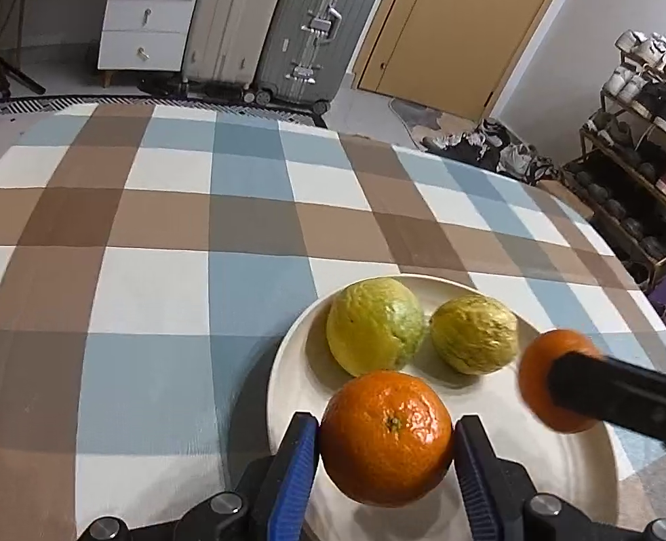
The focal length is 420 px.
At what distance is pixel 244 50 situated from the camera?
1.558 m

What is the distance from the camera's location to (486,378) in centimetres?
26.4

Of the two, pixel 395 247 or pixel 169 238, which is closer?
pixel 169 238

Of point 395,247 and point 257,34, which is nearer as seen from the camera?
point 395,247

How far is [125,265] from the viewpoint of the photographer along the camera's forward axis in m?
0.251

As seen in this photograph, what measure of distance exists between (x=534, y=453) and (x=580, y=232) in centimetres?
43.7

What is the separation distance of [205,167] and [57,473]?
0.282 meters

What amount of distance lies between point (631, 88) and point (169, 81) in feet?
6.739

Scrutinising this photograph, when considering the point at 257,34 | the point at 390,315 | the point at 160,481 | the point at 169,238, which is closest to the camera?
the point at 160,481

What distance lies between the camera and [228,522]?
0.226ft

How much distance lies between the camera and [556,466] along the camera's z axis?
22.1cm

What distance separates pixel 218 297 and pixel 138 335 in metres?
0.058

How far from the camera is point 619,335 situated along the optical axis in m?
0.375

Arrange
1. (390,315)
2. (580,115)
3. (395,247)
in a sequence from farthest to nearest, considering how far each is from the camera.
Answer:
1. (580,115)
2. (395,247)
3. (390,315)

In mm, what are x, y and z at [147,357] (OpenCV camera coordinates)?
(-103, 45, 210)

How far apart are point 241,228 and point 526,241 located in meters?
0.327

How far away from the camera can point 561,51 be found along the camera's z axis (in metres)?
2.266

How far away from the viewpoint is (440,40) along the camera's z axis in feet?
7.773

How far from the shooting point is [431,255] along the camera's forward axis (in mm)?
361

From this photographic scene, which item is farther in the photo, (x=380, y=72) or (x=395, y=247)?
(x=380, y=72)

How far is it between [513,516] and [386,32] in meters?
2.713

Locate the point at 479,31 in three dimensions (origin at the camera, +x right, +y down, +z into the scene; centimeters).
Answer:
(91.3, -164.3, 235.3)

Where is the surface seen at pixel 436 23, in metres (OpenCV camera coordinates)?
(0.599, -1.605, 2.278)
